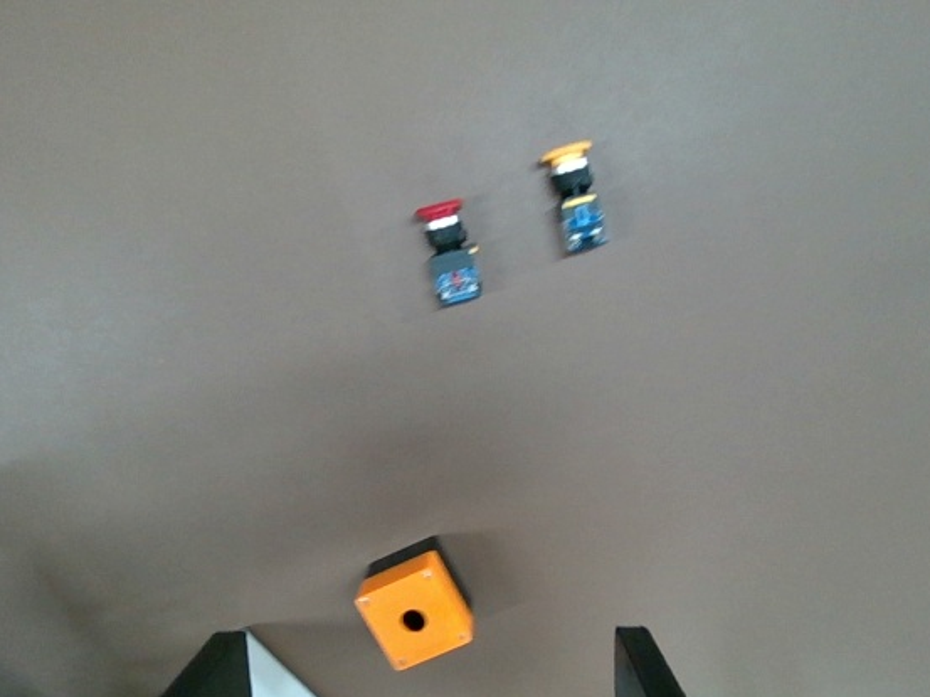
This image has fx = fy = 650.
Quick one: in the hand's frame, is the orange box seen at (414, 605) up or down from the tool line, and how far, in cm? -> down 14.8 centimetres
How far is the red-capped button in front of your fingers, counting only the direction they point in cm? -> 36.5 centimetres
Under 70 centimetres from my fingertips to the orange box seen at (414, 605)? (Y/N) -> Y
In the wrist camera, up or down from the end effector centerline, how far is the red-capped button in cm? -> up 13.9 centimetres
